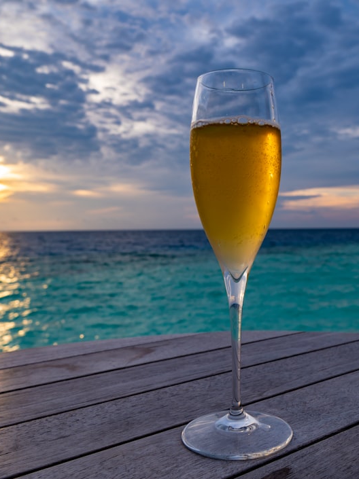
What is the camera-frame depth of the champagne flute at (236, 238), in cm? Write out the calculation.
Opposite edges: (239, 68), (236, 461)
Physical size across the line of sight ≈ 25.4 cm
Size in pixels = √((239 - 236)² + (461 - 68)²) = 393 px
Focal length ≈ 460 px
Depth = focal length · physical size / size in pixels = 460 · 25.4 / 393 = 29.7 cm
